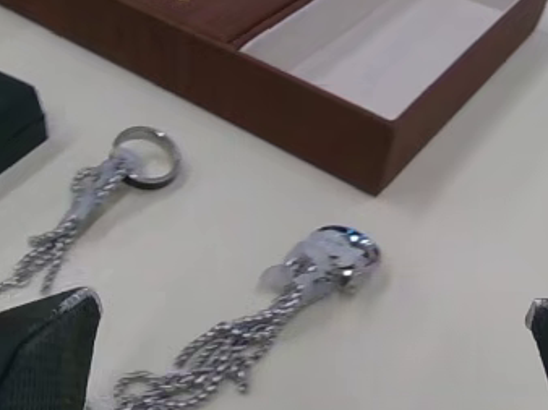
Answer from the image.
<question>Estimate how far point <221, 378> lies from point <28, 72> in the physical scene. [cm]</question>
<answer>15.5 cm</answer>
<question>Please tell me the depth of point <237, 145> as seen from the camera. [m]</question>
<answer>0.224 m</answer>
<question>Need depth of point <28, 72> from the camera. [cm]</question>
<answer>24.7 cm</answer>
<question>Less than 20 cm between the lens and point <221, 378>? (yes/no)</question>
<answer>yes</answer>
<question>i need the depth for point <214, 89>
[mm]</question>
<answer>228 mm</answer>
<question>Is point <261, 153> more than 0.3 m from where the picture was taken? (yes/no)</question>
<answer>no</answer>
